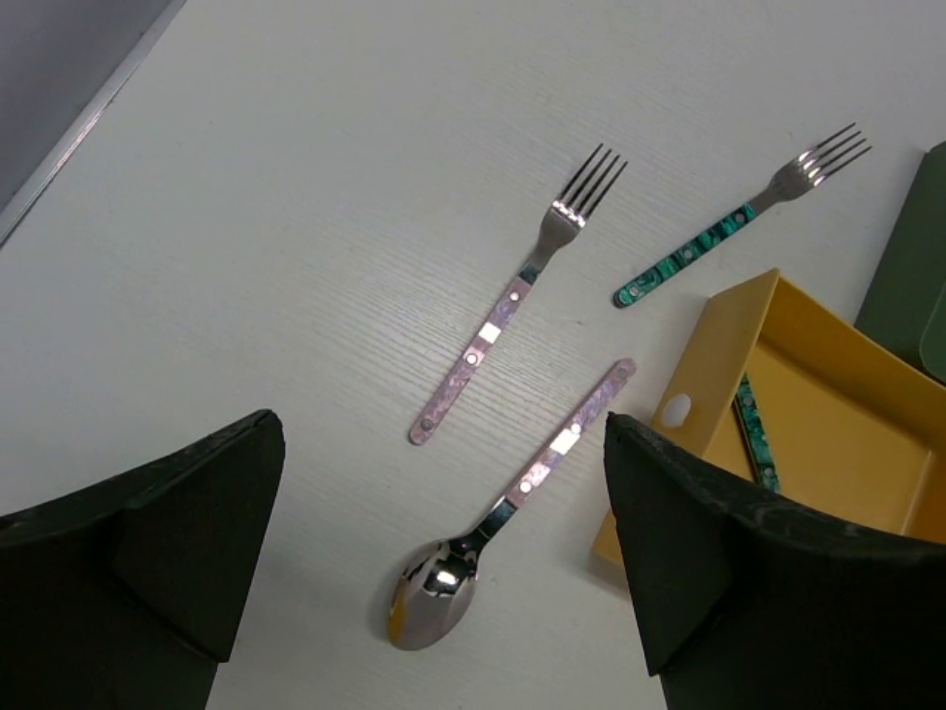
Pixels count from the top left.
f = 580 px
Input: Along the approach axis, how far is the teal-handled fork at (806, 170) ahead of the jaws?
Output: 28.2 centimeters
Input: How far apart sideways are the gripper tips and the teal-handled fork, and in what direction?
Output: right 24.7 centimeters
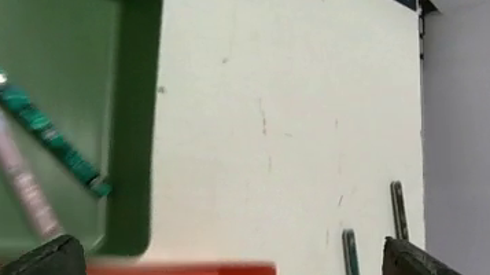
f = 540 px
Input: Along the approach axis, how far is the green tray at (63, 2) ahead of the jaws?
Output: 25.2 centimeters
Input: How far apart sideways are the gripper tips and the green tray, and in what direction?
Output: left 12.6 centimeters
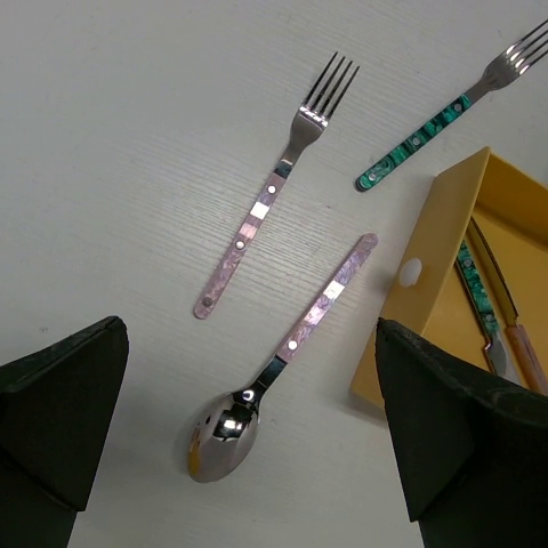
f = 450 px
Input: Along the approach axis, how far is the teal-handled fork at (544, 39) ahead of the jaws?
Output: 31.9 centimeters
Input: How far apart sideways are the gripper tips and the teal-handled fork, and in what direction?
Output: right 24.2 centimeters
